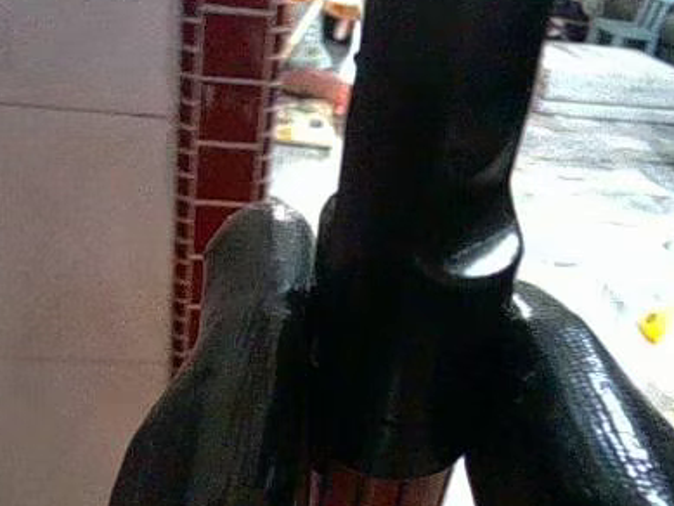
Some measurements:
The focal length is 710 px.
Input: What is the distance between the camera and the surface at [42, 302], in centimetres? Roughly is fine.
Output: Its depth is about 59 cm.
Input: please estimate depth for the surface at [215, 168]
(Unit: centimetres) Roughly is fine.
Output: About 53 cm.
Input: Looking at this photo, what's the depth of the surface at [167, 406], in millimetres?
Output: About 67 mm.
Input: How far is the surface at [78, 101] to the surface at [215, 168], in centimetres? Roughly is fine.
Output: ~11 cm
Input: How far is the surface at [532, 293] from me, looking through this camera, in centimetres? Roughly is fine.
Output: It's 8 cm away.
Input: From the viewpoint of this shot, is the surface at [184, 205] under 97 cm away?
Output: yep
